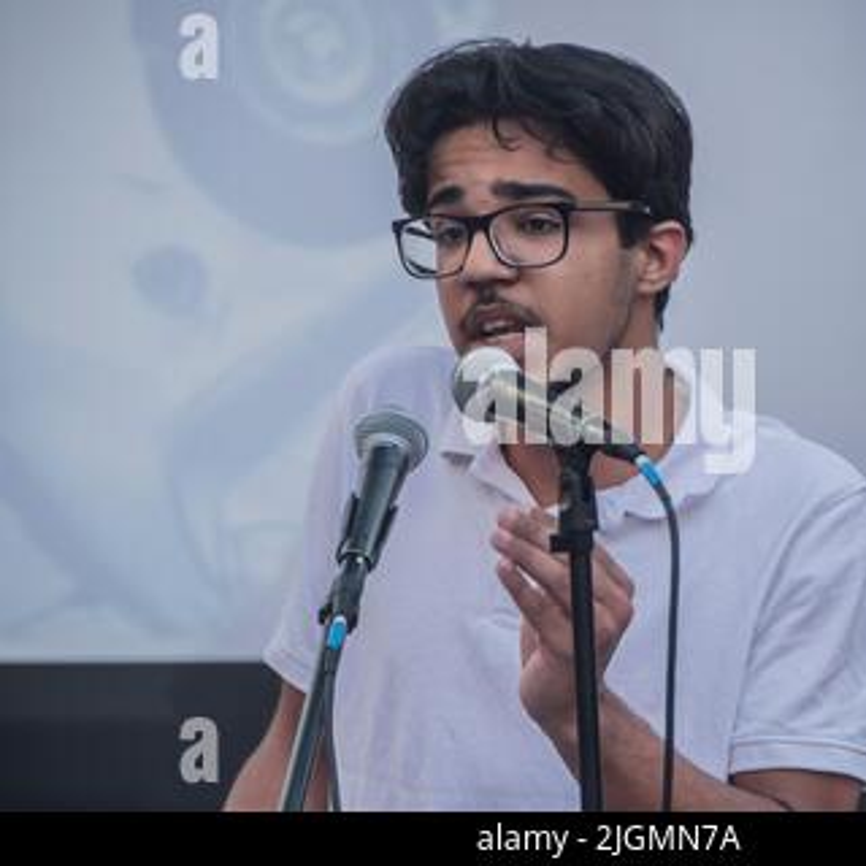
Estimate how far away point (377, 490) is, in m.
4.520
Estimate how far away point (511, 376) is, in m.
4.352
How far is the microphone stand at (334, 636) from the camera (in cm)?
437.1
